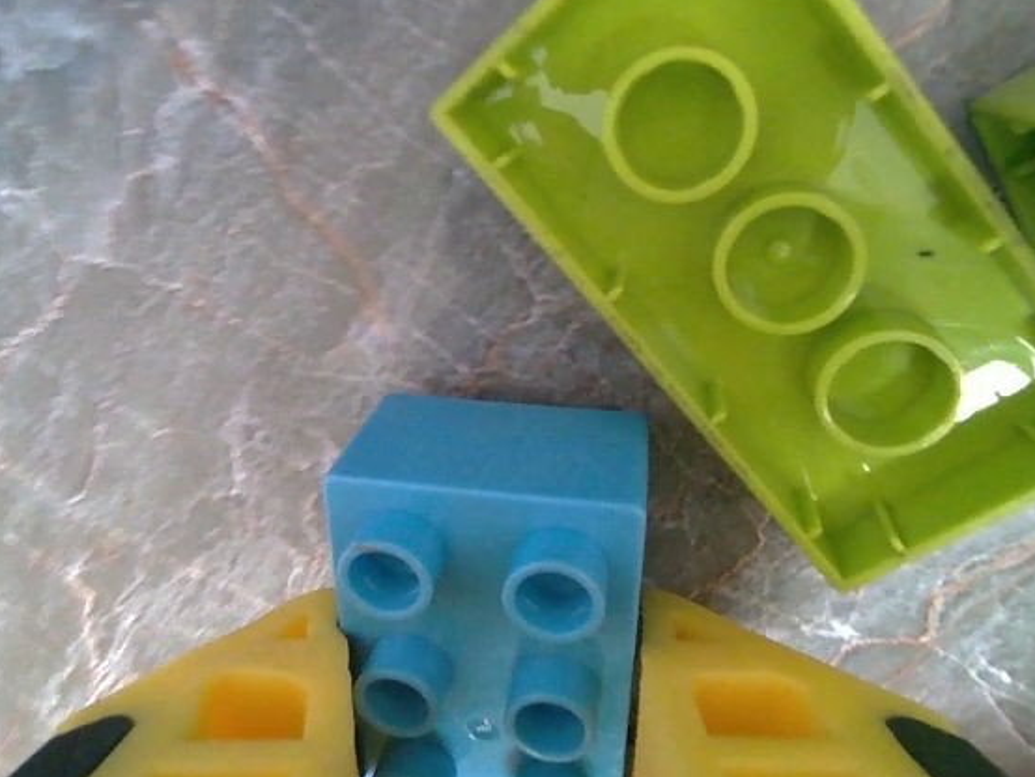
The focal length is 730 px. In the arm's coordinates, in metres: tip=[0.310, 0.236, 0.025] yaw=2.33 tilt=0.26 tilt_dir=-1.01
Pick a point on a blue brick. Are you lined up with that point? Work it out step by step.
Blue brick: pixel (490, 520)
Going straight down, the gripper lands at: (507, 634)
Error right in the picture ≈ 0.001 m
Error up in the picture ≈ 0.026 m
Picture right, in the arm's axes = (cos(yaw), sin(yaw)) = (cos(2.33), sin(2.33)) = (-0.688, 0.725)
Picture up, in the arm's axes = (-sin(yaw), cos(yaw)) = (-0.725, -0.688)
Move = error right × picture right + error up × picture up = 0.001 × (-0.688, 0.725) + 0.026 × (-0.725, -0.688) = (-0.020, -0.017) m
Target = tip + move = (0.310, 0.236) + (-0.020, -0.017) = (0.290, 0.219) m
Distance to move = √((-0.020)² + (-0.017)²) = 0.026 m
Lined up (within 0.02 m)? 0.026 ≥ 0.02, so no
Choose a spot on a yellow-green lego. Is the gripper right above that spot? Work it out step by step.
Yellow-green lego: pixel (697, 124)
Going straight down, the gripper lands at: (507, 634)
Error right in the picture ≈ 0.017 m
Error up in the picture ≈ 0.063 m
Picture right, in the arm's axes = (cos(yaw), sin(yaw)) = (cos(2.33), sin(2.33)) = (-0.688, 0.725)
Picture up, in the arm's axes = (-sin(yaw), cos(yaw)) = (-0.725, -0.688)
Move = error right × picture right + error up × picture up = 0.017 × (-0.688, 0.725) + 0.063 × (-0.725, -0.688) = (-0.057, -0.031) m
Target = tip + move = (0.310, 0.236) + (-0.057, -0.031) = (0.253, 0.205) m
Distance to move = √((-0.057)² + (-0.031)²) = 0.065 m
Lined up (within 0.02 m)? 0.065 ≥ 0.02, so no
